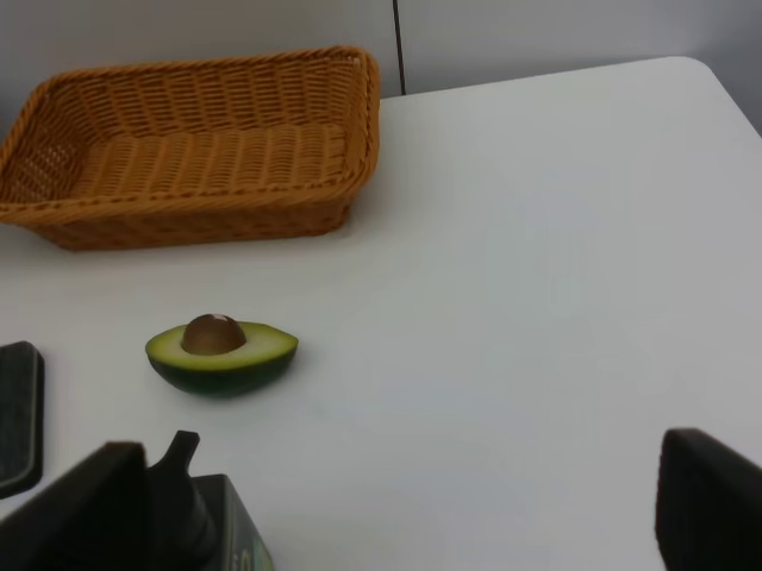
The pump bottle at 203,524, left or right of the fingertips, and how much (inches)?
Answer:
2.8 inches to the left
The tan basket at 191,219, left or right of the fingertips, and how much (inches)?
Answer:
5.4 inches to the left
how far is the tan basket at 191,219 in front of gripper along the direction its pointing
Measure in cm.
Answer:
40.0 centimetres
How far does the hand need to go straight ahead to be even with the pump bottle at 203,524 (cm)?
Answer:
12.4 centimetres
